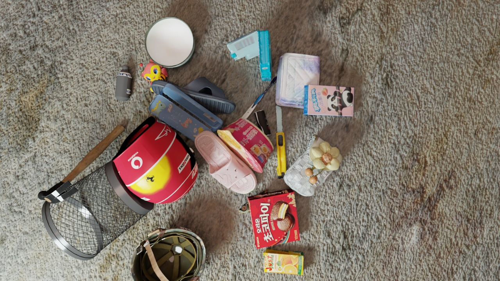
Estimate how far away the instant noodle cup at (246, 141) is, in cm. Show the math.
Edges: (224, 127), (263, 167)
Physical size: about 16.3 cm
Apparent size = sqrt((263 - 224)^2 + (167 - 127)^2) = 56 px
Focal length: about 360 px
Depth = focal length * physical size / apparent size = 360 * 16.3 / 56 = 104.8 cm
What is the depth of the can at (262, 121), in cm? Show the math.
Edges: (259, 110), (266, 135)
Physical size: about 8.0 cm
Apparent size = sqrt((266 - 259)^2 + (135 - 110)^2) = 26 px
Depth = focal length * physical size / apparent size = 360 * 8.0 / 26 = 110.8 cm
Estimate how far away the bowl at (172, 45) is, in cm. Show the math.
Edges: (169, 17), (169, 67)
Physical size: about 15.7 cm
Apparent size = 67 - 17 = 50 px
Depth = focal length * physical size / apparent size = 360 * 15.7 / 50 = 113.0 cm
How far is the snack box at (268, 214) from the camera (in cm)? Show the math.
Edges: (270, 192), (279, 244)
Physical size: about 15.7 cm
Apparent size = sqrt((279 - 270)^2 + (244 - 192)^2) = 53 px
Depth = focal length * physical size / apparent size = 360 * 15.7 / 53 = 106.6 cm
